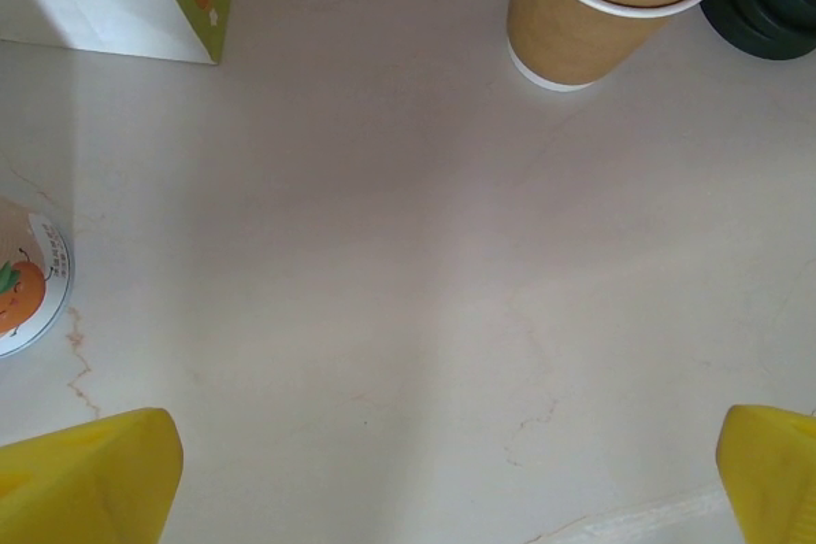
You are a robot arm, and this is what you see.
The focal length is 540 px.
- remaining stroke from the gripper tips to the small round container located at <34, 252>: 13 centimetres
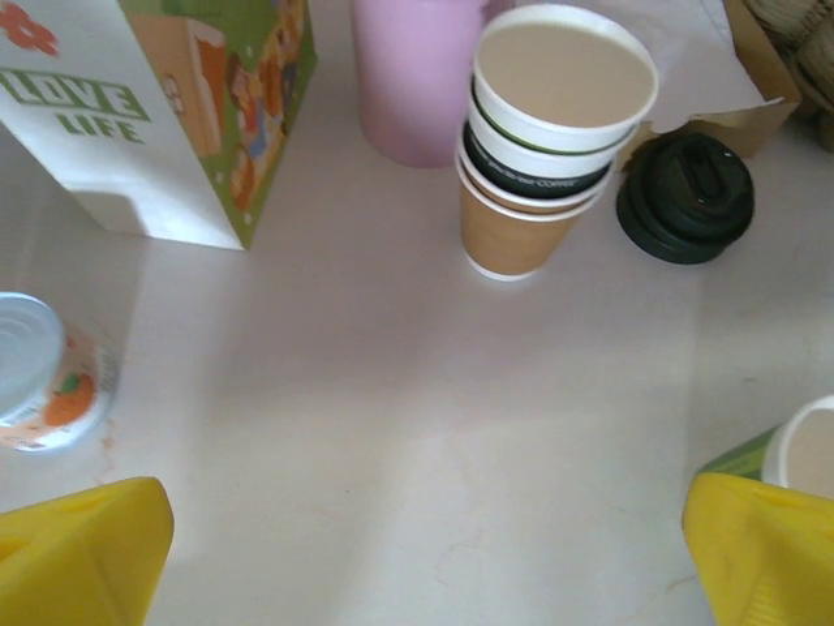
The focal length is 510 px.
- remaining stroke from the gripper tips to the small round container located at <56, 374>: 15 centimetres
